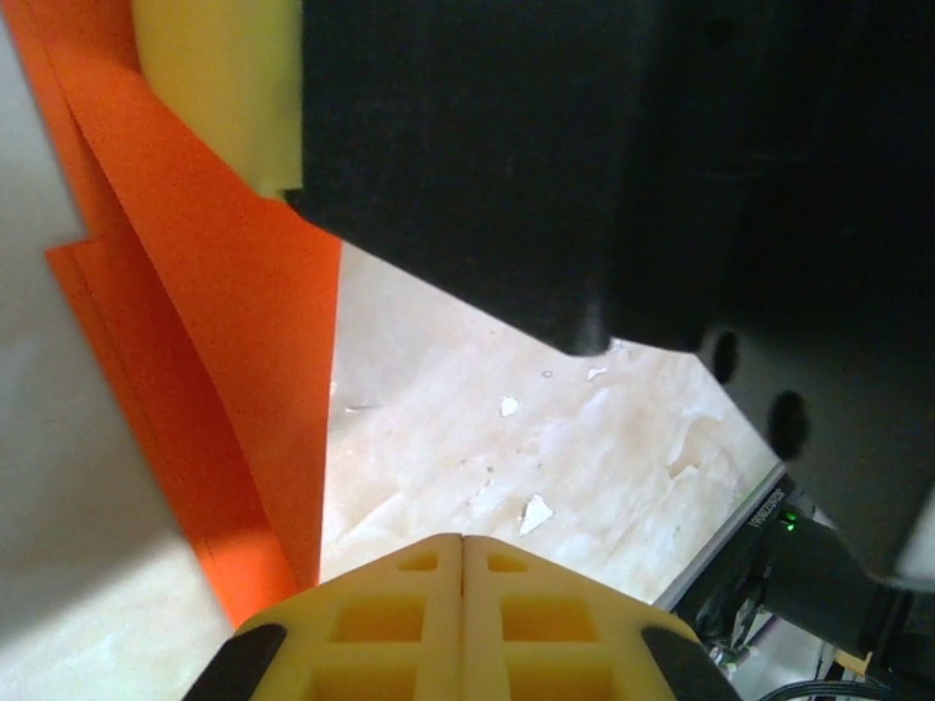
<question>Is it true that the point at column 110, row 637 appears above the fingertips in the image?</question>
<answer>No.</answer>
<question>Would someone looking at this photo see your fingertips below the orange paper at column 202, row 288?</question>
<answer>Yes.</answer>
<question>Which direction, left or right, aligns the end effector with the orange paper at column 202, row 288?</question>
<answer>Left.</answer>
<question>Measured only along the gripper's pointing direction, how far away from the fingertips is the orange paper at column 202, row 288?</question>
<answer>0.6 inches.</answer>
